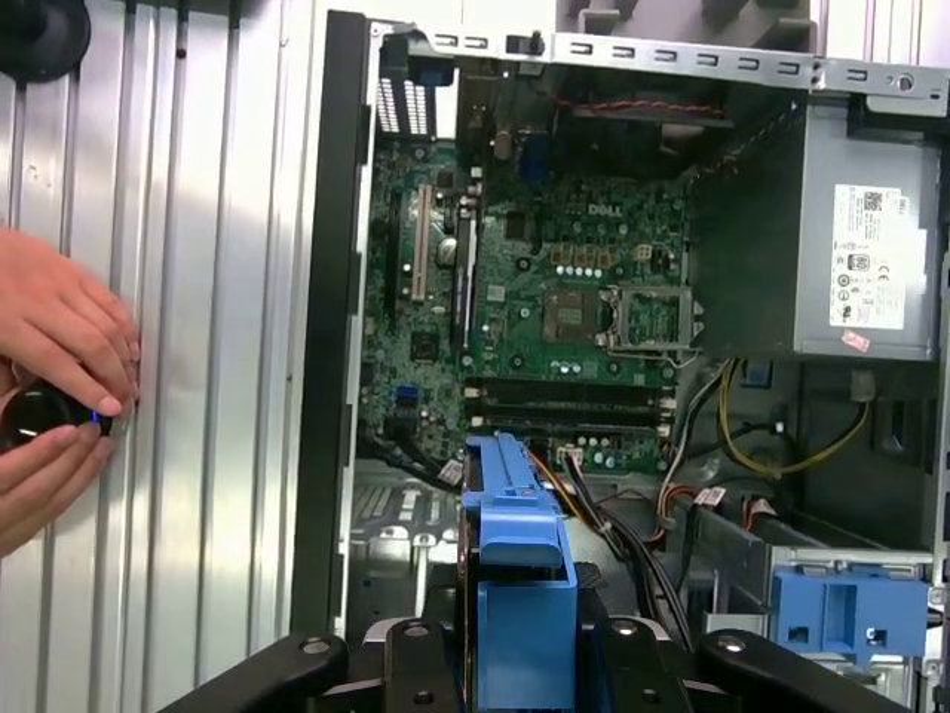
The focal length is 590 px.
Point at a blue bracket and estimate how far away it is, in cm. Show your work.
Pixel: (526, 572)
Edges: (471, 576), (573, 569)
Size in the image = sqrt((573 - 471)^2 + (576 - 569)^2) = 102 px
Actual size ≈ 2.3 cm
Distance from the camera = focal length * actual size / size in the image = 590 * 2.3 / 102 = 13.3 cm
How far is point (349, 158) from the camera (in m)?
0.291
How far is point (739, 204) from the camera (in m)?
0.390
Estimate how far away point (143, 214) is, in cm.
45.8
